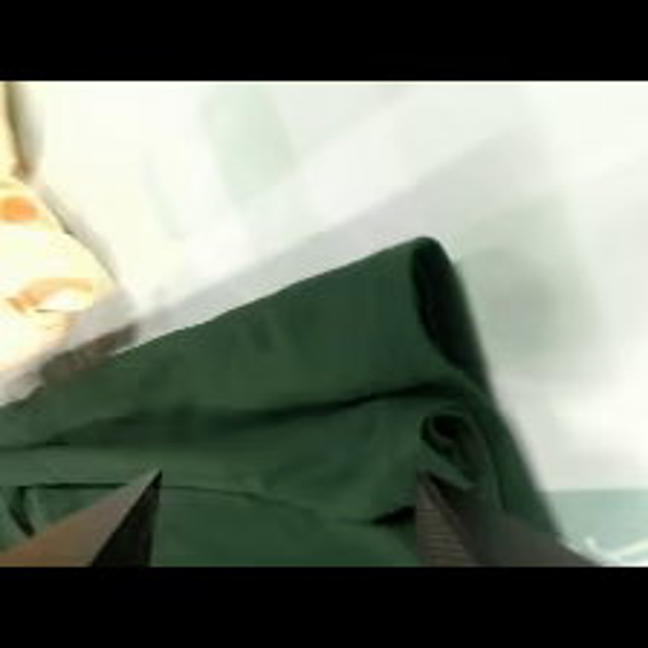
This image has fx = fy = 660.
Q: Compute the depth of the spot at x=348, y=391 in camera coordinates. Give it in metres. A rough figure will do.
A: About 0.23 metres.
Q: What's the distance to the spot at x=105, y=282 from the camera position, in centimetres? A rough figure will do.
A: About 33 centimetres.
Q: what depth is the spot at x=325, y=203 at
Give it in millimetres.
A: About 221 millimetres.
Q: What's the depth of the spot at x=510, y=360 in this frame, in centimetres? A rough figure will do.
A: About 19 centimetres.
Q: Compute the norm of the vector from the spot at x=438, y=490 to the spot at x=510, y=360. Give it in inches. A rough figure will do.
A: About 2 inches.
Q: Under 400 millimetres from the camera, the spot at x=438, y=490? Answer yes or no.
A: Yes.
